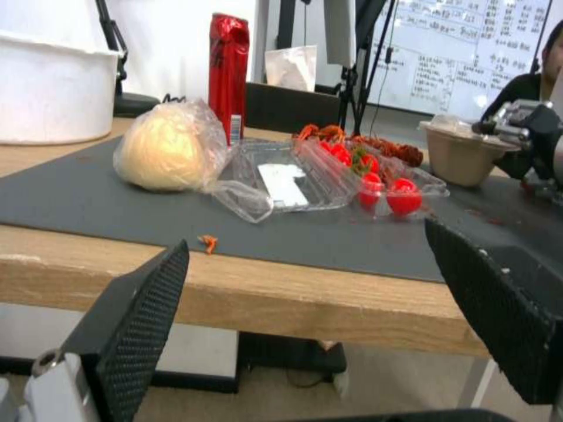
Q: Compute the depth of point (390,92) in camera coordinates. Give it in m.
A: 2.442 m or so.
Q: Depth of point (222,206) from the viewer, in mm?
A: It's roughly 259 mm from the lens.
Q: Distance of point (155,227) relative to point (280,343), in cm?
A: Straight line: 107.9 cm.
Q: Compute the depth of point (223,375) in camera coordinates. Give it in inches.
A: Point (223,375) sits about 41.5 in away.
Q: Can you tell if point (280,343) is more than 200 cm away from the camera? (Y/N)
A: N.
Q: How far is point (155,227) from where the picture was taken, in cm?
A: Somewhere near 21.4 cm.
